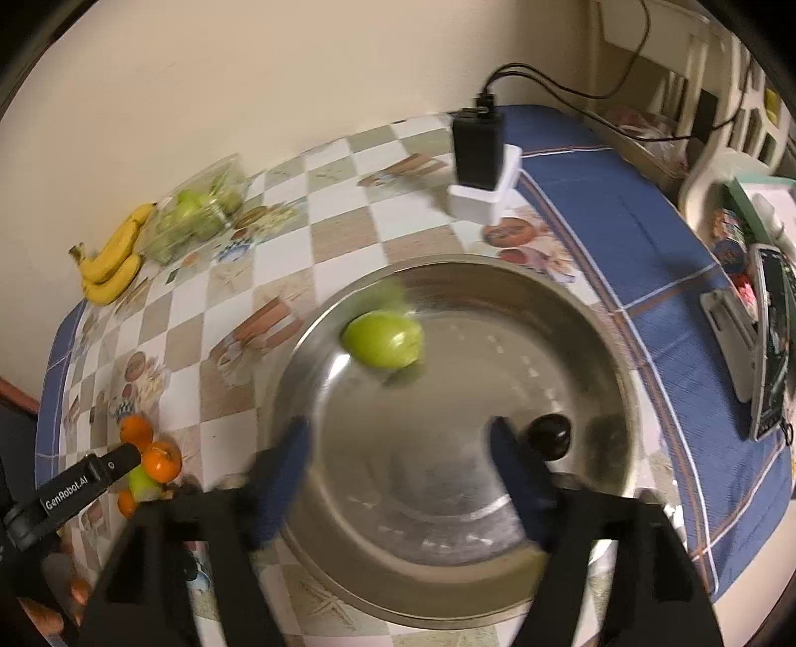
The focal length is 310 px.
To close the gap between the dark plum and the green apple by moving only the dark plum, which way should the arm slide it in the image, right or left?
Left
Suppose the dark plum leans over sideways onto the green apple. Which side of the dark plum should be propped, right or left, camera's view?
Left
